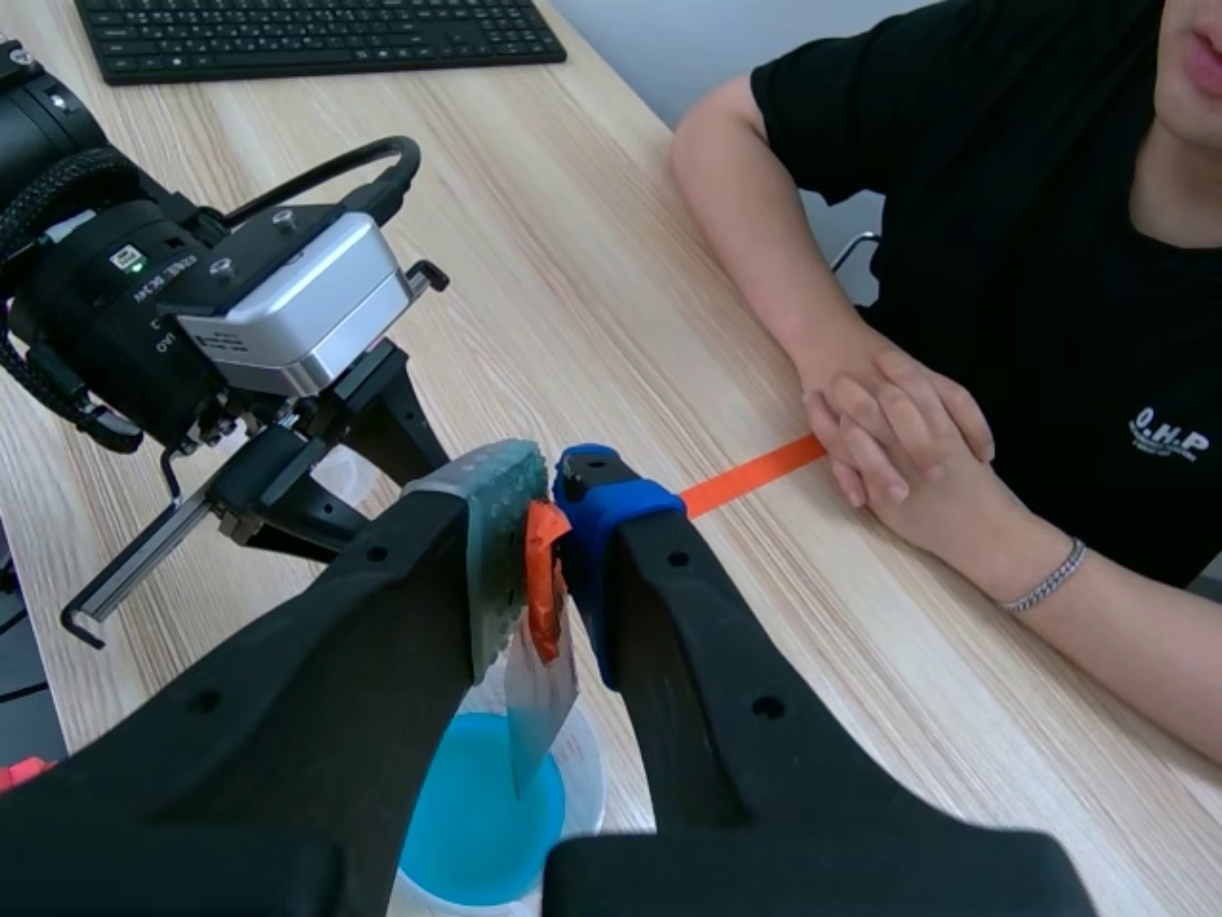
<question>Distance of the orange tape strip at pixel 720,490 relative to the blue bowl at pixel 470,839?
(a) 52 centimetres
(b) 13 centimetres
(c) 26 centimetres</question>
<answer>c</answer>
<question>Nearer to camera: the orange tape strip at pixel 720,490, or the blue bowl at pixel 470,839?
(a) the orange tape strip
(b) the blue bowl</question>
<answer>b</answer>
